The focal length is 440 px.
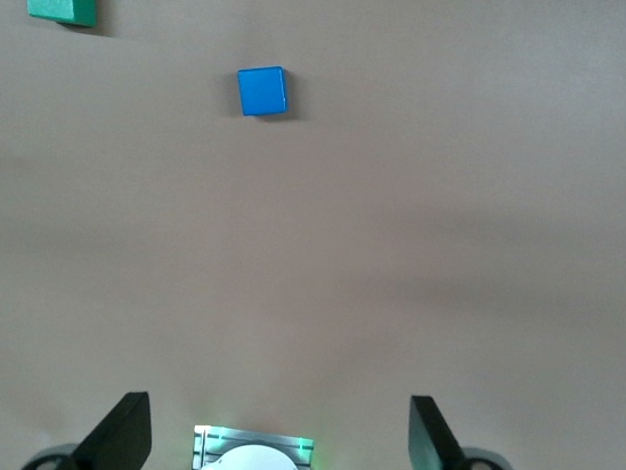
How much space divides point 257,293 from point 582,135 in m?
0.478

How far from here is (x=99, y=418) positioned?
698 mm

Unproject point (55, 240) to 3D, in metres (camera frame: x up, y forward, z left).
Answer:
(-0.007, 0.601, 0.353)

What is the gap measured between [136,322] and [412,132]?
470 millimetres

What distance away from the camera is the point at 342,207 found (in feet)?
1.936

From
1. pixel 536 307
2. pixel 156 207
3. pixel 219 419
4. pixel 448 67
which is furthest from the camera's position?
pixel 219 419

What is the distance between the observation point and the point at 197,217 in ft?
1.945

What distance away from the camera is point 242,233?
0.601 metres

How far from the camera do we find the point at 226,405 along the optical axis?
2.269 ft

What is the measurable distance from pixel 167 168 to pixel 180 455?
48.1 centimetres

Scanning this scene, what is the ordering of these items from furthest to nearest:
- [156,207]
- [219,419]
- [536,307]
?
[219,419]
[536,307]
[156,207]

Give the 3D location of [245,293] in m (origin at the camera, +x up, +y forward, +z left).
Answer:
(-0.084, 0.629, 0.096)

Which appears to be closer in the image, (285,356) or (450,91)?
(450,91)

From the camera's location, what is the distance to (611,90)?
0.544 m

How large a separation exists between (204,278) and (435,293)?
328mm

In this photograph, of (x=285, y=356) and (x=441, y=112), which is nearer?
(x=441, y=112)

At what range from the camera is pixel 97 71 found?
21.00 inches

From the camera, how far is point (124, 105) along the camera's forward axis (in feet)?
1.793

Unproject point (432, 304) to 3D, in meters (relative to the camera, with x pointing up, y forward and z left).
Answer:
(-0.100, 0.636, -0.173)

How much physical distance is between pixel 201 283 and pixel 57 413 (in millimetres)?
339

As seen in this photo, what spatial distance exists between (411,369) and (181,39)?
0.552 m

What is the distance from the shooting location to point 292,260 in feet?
2.013

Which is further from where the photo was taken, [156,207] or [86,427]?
[86,427]
